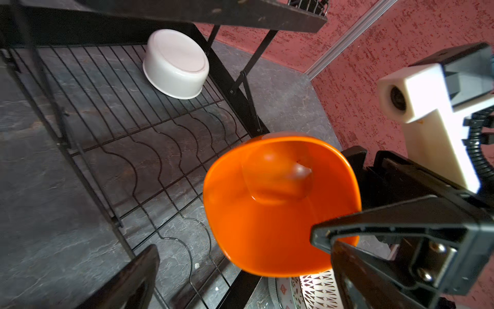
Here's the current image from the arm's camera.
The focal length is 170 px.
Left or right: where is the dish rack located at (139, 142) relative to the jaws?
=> With respect to the fingers, the dish rack is located on the left.
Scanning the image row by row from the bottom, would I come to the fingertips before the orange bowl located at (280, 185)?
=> Yes.
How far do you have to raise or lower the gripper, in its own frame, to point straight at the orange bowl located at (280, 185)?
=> The gripper's vertical error to the orange bowl located at (280, 185), expressed in its own frame, is 2.1 centimeters down.
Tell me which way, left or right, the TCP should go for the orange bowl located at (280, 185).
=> The orange bowl lies to the gripper's right.
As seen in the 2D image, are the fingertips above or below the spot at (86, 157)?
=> In the 2D image, the fingertips are below the spot at (86, 157).
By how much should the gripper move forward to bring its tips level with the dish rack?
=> For the fingertips to be even with the dish rack, the arm must advance 19.1 centimeters.
